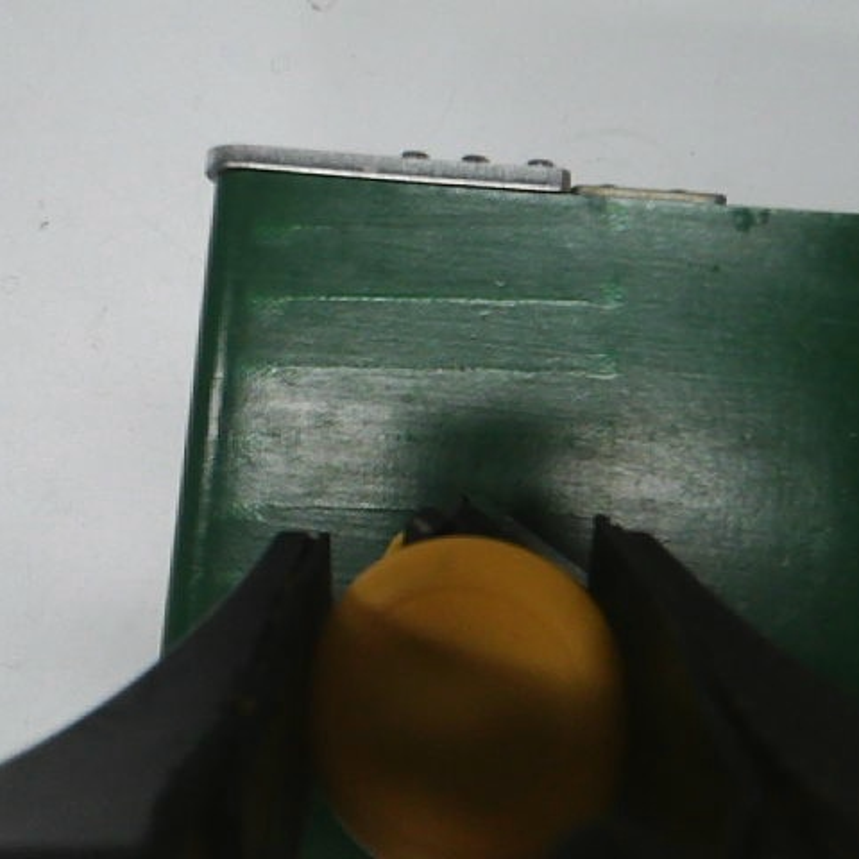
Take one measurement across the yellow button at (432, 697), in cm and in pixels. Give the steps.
Real size ≈ 3.8 cm
Edge pixels: (312, 697), (621, 697)
Size in pixels = 621 - 312 = 309 px
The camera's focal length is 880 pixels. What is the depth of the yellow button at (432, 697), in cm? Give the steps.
Distance from the camera = focal length · real size / size in pixels = 880 · 3.8 / 309 = 10.8 cm
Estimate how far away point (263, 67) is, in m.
0.267
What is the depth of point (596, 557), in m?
0.127
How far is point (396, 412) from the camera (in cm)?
18.5
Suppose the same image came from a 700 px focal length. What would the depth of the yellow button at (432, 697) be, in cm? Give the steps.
Distance from the camera = focal length · real size / size in pixels = 700 · 3.8 / 309 = 8.6 cm
